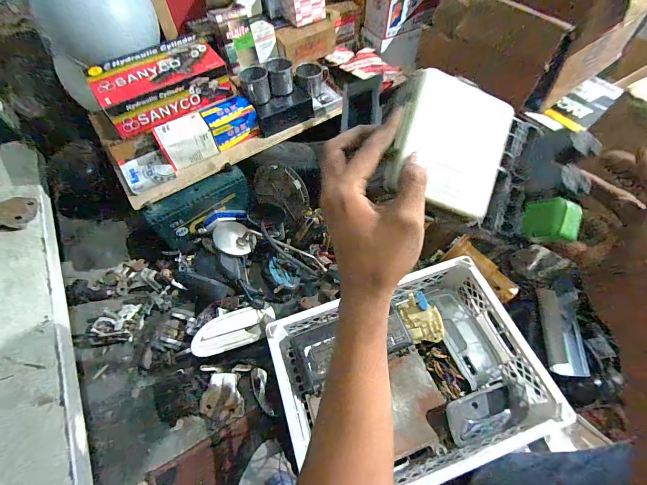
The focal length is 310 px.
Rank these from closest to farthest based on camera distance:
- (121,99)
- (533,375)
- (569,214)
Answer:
(569,214) < (533,375) < (121,99)

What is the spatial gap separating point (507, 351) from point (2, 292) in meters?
1.021

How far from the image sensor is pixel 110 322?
0.689 m

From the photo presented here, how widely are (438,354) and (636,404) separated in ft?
1.259

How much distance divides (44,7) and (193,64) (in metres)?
0.304

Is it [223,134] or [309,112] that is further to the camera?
[309,112]

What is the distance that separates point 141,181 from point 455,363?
0.749 m

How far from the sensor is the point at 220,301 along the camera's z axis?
0.696m

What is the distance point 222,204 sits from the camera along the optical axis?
2.465ft

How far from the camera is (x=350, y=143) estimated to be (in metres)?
0.264

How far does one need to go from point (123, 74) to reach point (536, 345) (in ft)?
3.357

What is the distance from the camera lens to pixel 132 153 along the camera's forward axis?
0.699 meters

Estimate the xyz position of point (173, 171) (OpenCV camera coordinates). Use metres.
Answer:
(-0.338, -0.160, 0.695)

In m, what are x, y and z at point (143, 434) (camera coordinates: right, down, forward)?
(-0.359, 0.384, 0.616)

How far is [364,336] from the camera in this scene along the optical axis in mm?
233

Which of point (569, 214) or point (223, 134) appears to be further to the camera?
point (223, 134)

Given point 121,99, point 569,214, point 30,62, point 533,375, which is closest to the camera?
point 569,214

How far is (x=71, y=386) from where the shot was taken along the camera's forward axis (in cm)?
55.2

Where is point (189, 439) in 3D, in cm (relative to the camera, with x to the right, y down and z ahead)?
(-26.4, 38.7, 60.6)

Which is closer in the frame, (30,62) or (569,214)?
(569,214)

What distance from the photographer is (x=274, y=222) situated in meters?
0.762

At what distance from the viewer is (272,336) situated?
0.581 metres

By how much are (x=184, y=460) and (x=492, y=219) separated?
67.7 centimetres
